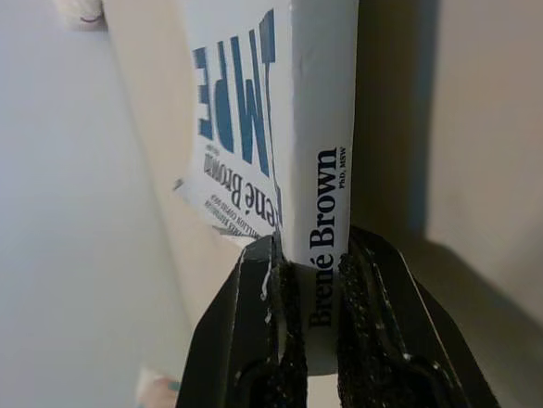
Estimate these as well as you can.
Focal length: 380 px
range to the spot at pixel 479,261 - 76 millimetres
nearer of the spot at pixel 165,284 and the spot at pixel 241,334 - The spot at pixel 241,334
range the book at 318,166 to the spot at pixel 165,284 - 825 millimetres
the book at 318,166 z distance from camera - 70 millimetres
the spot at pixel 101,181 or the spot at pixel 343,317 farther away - The spot at pixel 101,181
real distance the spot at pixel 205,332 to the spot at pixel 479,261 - 55 millimetres
